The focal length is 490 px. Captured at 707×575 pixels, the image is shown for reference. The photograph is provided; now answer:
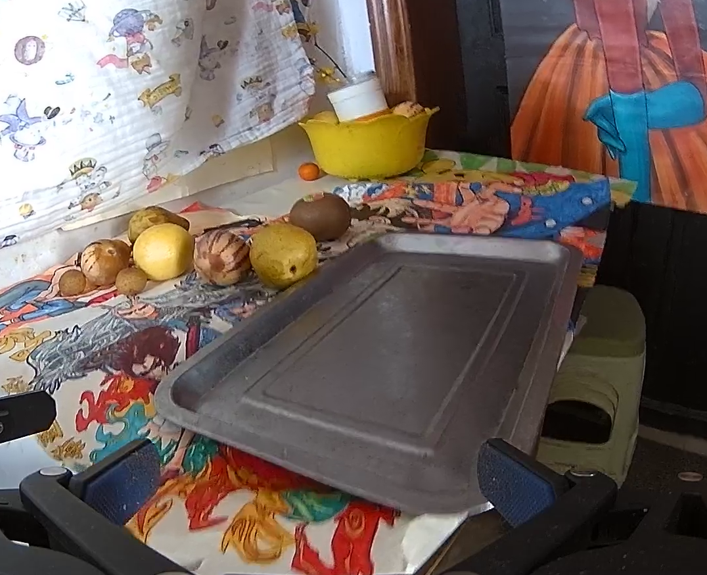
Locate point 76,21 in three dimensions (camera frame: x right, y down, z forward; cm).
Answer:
(-29.7, -30.3, 42.2)

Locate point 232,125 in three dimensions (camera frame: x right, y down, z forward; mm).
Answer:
(-172, -237, 671)

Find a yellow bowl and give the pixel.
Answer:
[369, 141]

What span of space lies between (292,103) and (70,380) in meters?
0.585

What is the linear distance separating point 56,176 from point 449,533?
0.495 meters

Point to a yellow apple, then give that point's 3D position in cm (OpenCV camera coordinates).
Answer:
(162, 251), at (-17.8, -3.6, 43.7)

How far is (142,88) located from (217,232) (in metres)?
0.243

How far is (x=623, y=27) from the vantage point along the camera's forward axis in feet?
2.454

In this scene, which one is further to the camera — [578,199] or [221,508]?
[578,199]

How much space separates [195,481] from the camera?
213mm

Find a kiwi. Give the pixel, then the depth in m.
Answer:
(320, 215), 0.495 m

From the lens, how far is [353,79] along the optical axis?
2.357ft

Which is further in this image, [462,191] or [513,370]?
[462,191]

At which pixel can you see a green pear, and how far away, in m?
(282,254), 0.387 m

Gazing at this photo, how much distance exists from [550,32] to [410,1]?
0.295m

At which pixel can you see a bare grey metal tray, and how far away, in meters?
(379,358), 0.300 meters

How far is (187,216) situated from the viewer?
63.0 cm

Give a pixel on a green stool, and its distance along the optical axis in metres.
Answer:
[599,378], 0.778 metres

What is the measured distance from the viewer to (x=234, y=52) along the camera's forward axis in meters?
0.649

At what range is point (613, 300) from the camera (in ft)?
2.848

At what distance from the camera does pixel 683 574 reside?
4.8cm

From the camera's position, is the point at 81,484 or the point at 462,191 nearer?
the point at 81,484

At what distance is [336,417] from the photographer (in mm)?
253
